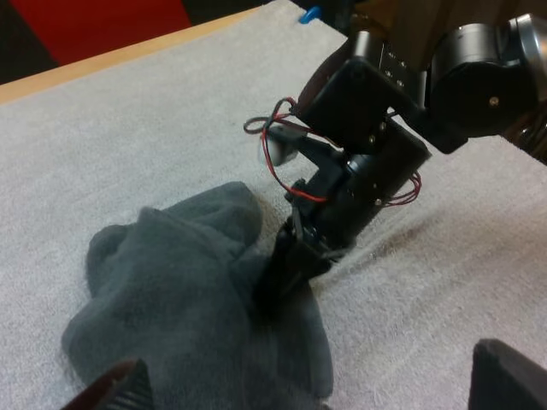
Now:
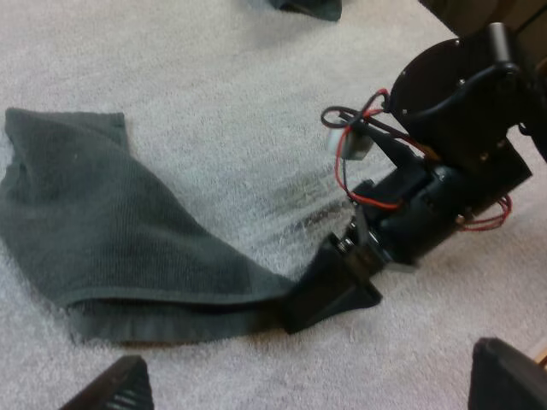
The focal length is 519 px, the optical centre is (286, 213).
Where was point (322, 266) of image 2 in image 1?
moved
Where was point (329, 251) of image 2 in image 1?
moved
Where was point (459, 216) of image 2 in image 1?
moved
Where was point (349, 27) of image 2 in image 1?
hidden
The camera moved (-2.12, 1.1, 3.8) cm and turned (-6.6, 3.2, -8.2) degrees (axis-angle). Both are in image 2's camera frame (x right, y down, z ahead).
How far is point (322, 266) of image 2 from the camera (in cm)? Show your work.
Same point in image 1: it moved, so can't triangulate
Depth: about 34.4 cm
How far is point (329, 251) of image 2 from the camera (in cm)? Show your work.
Same point in image 1: it moved, so can't triangulate
Depth: about 34.0 cm
